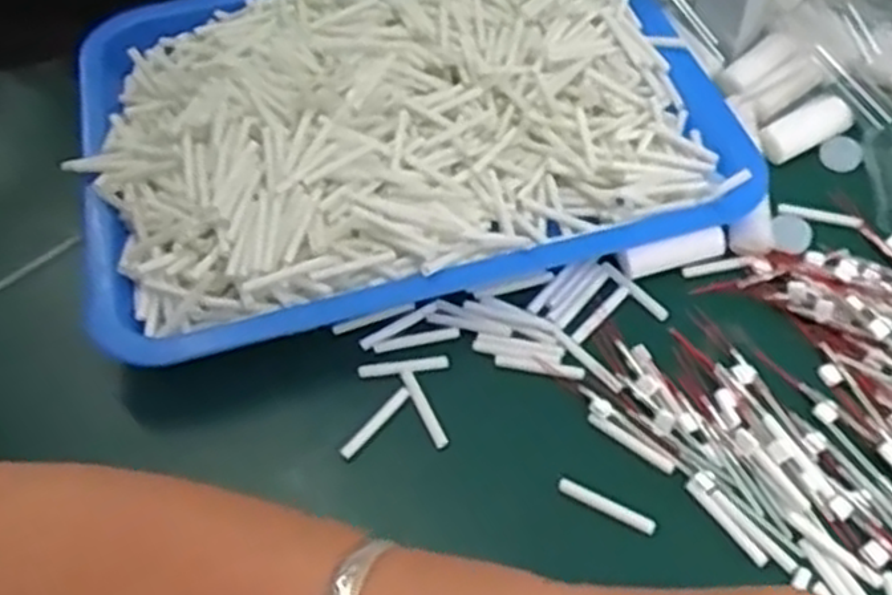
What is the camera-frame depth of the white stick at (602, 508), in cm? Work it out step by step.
Edge pixels: (558, 483), (656, 531)
Real size parallel to the image plane: about 4.4 cm
Size in pixels = sqrt((656 - 558)^2 + (531 - 483)^2) = 109 px
Focal length: about 920 px
Distance = focal length * real size / size in pixels = 920 * 4.4 / 109 = 37.1 cm
